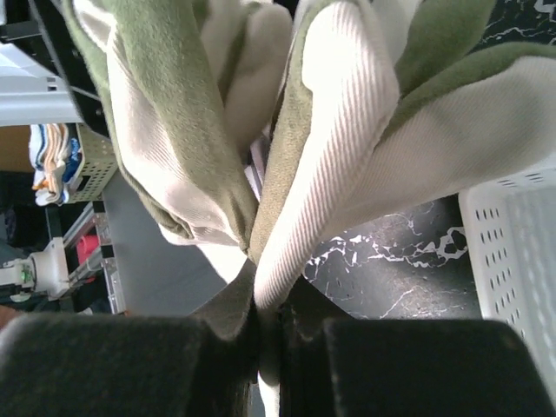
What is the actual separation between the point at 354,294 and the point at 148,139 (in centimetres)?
30.0

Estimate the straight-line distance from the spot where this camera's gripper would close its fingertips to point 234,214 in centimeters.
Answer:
4.4

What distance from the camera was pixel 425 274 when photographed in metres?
0.312

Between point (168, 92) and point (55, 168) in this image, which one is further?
point (55, 168)

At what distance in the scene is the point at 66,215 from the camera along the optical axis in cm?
277.1

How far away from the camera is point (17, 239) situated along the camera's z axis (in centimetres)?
286.0

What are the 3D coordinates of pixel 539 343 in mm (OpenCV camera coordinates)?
(198, 99, 255)

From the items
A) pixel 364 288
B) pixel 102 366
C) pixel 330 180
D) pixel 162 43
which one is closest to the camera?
pixel 102 366

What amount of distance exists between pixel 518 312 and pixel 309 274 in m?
0.209

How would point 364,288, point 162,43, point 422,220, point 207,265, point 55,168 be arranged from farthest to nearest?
point 55,168 → point 207,265 → point 364,288 → point 422,220 → point 162,43

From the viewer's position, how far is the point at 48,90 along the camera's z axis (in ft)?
1.164

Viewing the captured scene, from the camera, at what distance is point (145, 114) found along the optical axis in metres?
0.108

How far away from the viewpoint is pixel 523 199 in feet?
0.850

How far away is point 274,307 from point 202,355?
57 millimetres

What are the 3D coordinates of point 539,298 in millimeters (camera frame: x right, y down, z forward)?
(196, 65, 253)

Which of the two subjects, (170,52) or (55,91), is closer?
(170,52)

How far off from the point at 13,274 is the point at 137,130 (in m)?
1.060

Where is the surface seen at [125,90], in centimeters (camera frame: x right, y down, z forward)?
(-4.7, -3.8, 10.4)

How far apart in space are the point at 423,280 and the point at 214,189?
0.860ft

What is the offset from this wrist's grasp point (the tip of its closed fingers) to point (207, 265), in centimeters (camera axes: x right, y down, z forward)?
(-11.0, 6.4, 38.7)

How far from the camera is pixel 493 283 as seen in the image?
0.712ft

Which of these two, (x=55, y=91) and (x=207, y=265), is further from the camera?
(x=207, y=265)

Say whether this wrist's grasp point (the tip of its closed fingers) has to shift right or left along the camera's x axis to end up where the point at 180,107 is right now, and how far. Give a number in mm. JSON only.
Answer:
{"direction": "left", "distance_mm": 28}

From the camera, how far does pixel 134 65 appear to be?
0.320ft

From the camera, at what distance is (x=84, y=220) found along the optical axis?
0.842m

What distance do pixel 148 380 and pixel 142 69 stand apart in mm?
93

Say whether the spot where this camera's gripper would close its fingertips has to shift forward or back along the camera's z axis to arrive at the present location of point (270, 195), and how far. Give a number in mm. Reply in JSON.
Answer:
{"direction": "back", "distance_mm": 54}
